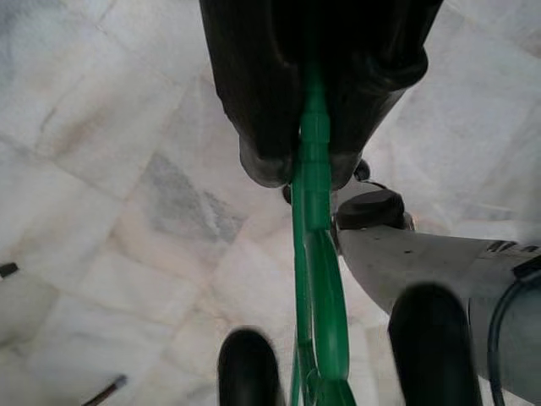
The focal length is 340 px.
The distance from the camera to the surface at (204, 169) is 72.6 centimeters.
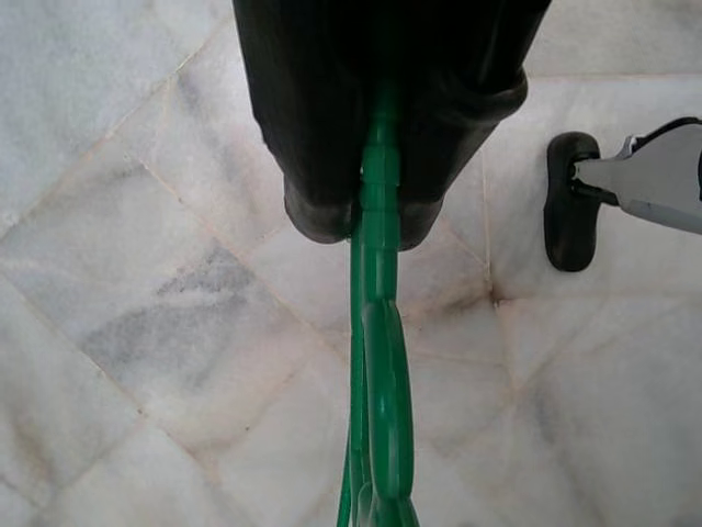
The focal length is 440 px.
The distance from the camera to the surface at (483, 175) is 61.3 centimeters.
